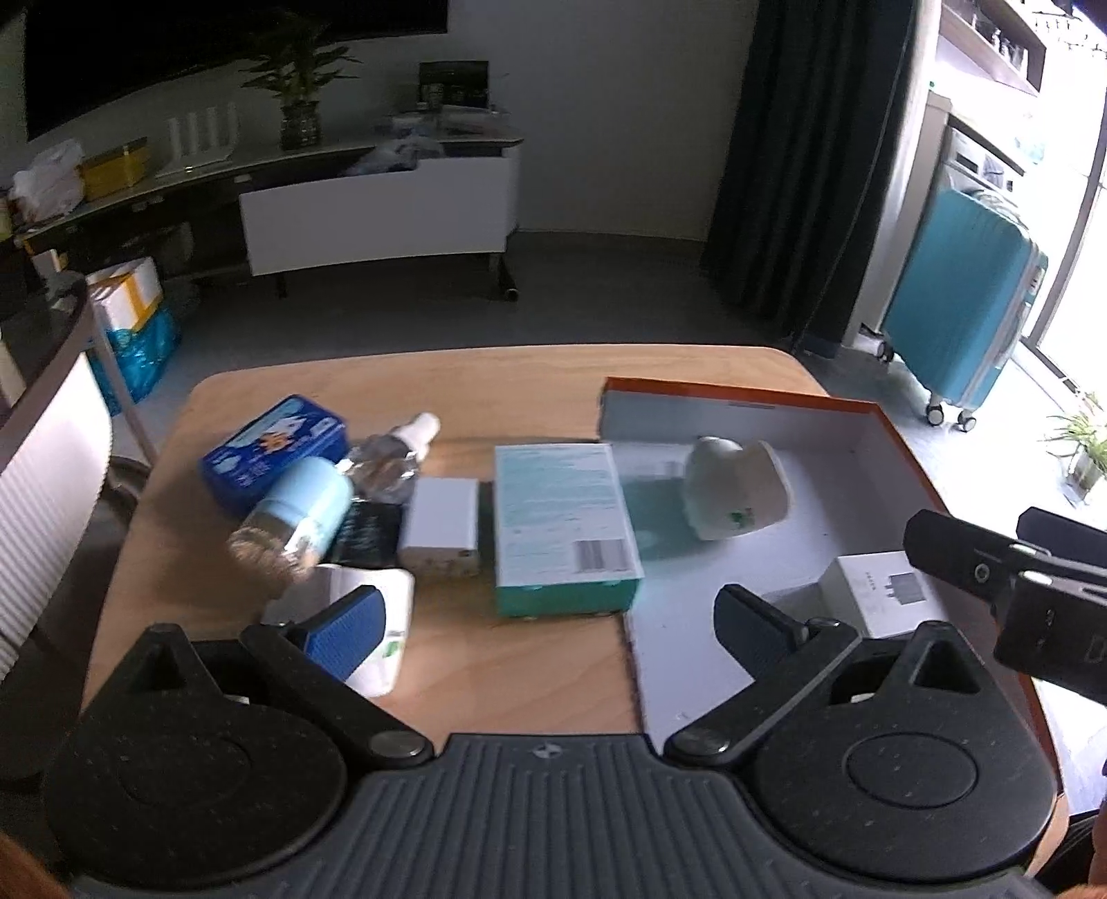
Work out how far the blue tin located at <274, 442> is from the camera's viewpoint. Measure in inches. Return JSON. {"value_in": 10.9}
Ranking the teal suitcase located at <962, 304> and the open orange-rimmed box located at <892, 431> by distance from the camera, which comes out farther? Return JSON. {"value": "teal suitcase"}
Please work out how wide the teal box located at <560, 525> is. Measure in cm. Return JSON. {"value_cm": 6.8}
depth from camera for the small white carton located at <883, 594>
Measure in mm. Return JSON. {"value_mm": 239}
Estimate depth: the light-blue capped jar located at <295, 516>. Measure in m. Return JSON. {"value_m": 0.229}
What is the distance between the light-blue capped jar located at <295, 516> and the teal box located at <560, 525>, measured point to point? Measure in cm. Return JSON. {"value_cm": 13.1}
